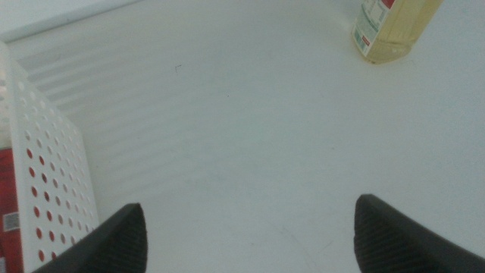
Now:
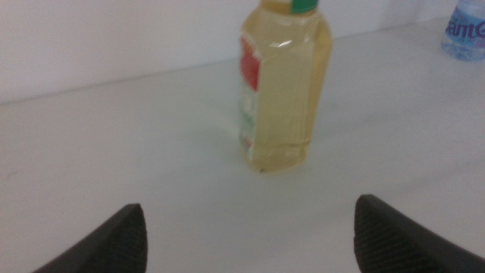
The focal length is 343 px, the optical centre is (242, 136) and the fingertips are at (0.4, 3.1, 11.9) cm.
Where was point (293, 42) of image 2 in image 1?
out of view
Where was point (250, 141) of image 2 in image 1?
[369, 40]
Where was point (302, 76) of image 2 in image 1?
out of view
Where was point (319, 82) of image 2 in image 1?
out of view
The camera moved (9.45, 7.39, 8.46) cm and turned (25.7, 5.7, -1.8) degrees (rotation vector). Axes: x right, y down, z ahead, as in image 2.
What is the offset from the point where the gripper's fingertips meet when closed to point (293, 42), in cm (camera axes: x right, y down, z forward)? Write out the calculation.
Same point in image 1: out of view, so can't triangulate
Depth by eye ≈ 24.8 cm
Right of the camera = (x − centre x) × depth / focal length = (293 − 242) × 24.8 / 343 = 3.7 cm
Down from the camera = (y − centre y) × depth / focal length = (42 − 136) × 24.8 / 343 = -6.8 cm
Offset = (right, down, depth) − fingertips = (3.7, -6.8, 24.8) − (0.4, 3.1, 11.9) = (3.3, -9.9, 12.9) cm
Between the fingers? no
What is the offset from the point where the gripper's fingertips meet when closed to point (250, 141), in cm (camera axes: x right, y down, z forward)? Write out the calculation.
Same point in image 1: (369, 40)
Lens distortion: small
Without the rotation = (369, 40) rotated by (-25.7, -5.7, 1.8) degrees = (329, 201)
Disparity in x = 329 − 250 = 79 px
Pixels from centre = 329 − 242 = 87 px
Depth = (focal length × move right − pixels from centre × move ahead) / disparity = (343 × 9.45 − 87 × 8.46) / 79 = (3241.35 − 736.02) / 79 = 2505.33 / 79 = 31.7 cm
Right of the camera = (x − centre x) × depth / focal length = (250 − 242) × 31.7 / 343 = 0.7 cm
Down from the camera = (y − centre y) × depth / focal length = (141 − 136) × 31.7 / 343 = 0.5 cm
Offset = (right, down, depth) − fingertips = (0.7, 0.5, 31.7) − (0.4, 3.1, 11.9) = (0.3, -2.6, 19.8) cm
Between the fingers? no
